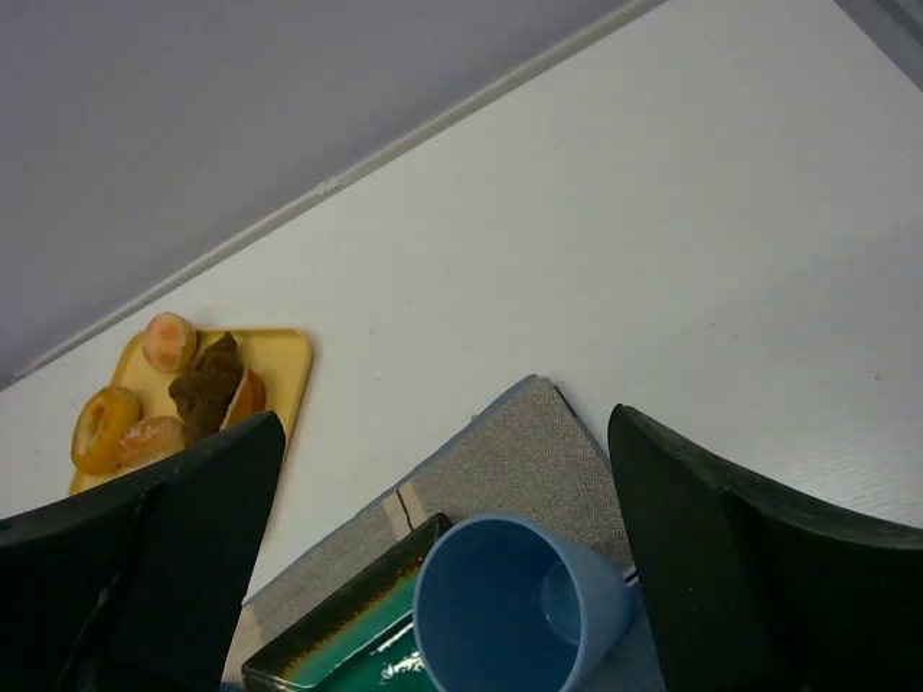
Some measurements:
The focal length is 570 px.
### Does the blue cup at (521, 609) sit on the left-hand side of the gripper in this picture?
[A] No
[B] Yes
A

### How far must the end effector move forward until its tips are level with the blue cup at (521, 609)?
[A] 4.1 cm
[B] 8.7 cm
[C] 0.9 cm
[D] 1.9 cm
D

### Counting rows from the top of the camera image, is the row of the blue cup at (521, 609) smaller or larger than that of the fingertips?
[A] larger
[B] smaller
A

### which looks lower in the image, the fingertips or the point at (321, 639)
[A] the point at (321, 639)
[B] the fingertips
A

